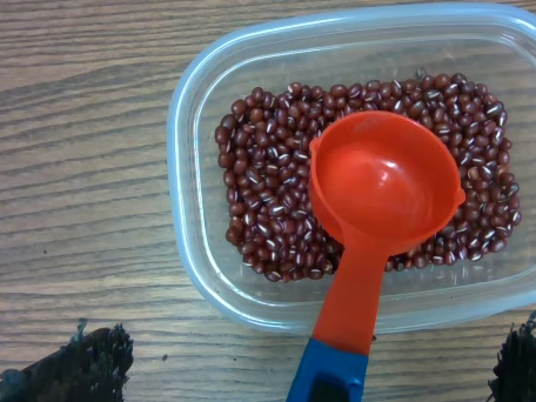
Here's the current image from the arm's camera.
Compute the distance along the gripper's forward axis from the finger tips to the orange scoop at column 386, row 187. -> About 9.3 cm.
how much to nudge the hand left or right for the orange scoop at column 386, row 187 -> Right by 3.1 cm.
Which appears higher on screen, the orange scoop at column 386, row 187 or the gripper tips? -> The orange scoop at column 386, row 187.
